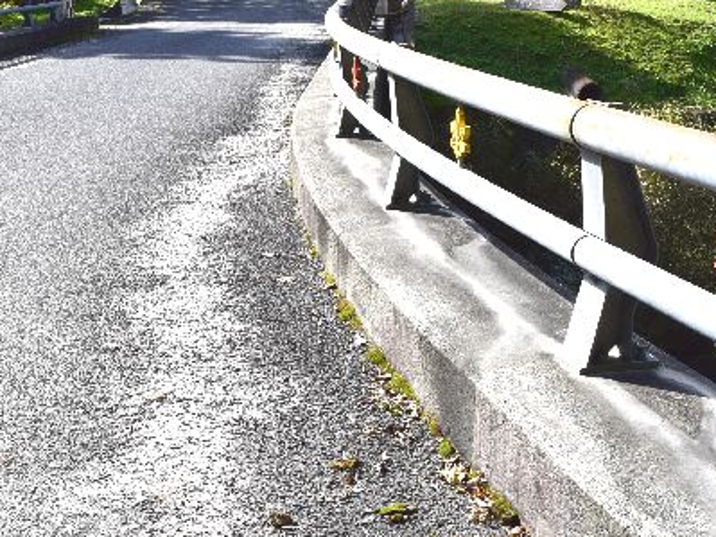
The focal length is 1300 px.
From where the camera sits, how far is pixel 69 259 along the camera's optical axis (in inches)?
279

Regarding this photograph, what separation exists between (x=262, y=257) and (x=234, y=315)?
1.20m

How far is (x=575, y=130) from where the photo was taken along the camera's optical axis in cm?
391

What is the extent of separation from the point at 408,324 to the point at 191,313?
161cm

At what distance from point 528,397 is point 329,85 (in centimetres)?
811

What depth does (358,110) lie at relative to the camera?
7.48 m

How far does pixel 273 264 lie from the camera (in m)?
7.07

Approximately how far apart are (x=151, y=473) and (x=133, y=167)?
6.04 meters

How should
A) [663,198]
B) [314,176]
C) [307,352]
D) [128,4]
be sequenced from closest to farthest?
1. [307,352]
2. [314,176]
3. [663,198]
4. [128,4]

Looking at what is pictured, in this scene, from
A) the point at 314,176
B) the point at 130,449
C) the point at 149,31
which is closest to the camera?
the point at 130,449

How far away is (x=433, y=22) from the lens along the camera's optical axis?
2669 cm

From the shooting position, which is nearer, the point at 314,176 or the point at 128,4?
the point at 314,176

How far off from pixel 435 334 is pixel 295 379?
81 centimetres

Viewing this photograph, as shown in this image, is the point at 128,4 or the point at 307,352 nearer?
the point at 307,352

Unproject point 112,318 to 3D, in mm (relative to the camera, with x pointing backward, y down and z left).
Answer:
(-5967, 233, 1135)

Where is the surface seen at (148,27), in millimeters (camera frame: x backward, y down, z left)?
(-25317, -4730, 4127)

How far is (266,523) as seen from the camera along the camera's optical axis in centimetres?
382

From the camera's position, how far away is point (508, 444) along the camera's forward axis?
3776mm

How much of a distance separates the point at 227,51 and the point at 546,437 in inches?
668

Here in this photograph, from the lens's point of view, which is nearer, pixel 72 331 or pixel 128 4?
pixel 72 331

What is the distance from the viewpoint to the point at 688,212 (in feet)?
50.6

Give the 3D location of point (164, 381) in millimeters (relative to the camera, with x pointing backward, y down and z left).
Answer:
(-5106, 445, 764)

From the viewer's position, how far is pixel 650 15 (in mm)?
29017
